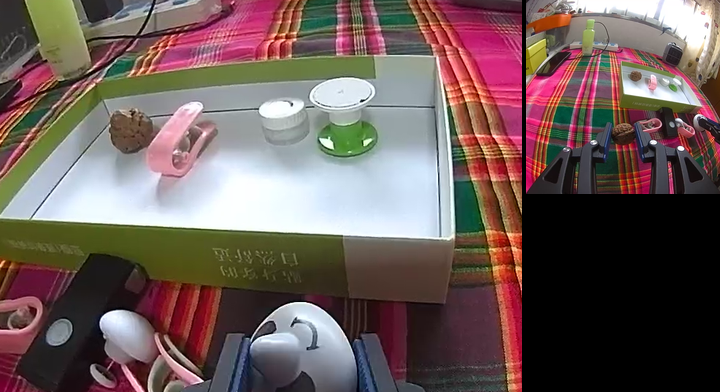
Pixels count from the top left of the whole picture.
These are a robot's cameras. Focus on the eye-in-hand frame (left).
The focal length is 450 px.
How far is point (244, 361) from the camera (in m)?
0.108
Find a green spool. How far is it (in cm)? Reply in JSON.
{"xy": [344, 115], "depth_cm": 22.4}
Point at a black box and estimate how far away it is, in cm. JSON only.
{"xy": [74, 338], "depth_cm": 15.7}
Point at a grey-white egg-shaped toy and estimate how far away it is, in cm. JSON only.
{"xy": [298, 374], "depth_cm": 11.2}
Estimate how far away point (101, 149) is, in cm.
29.0
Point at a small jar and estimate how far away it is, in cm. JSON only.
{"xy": [284, 118], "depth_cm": 24.1}
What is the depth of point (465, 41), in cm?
33.0
